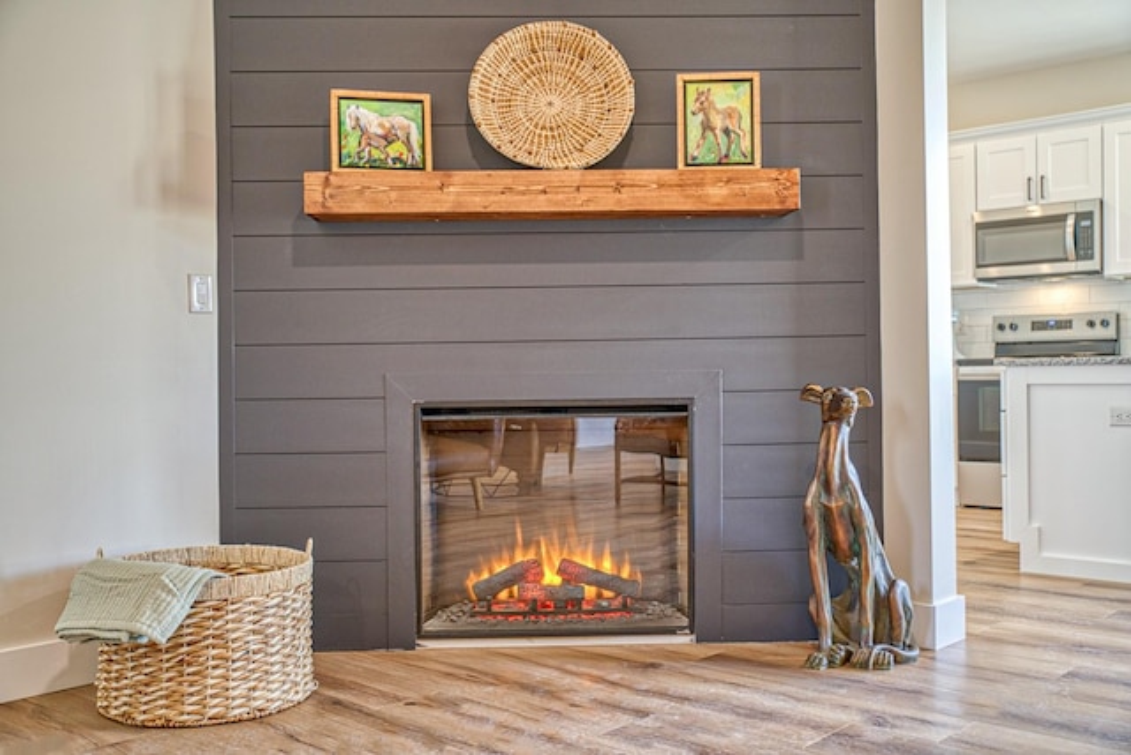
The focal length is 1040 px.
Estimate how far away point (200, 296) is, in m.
2.947
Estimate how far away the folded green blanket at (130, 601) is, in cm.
232.6
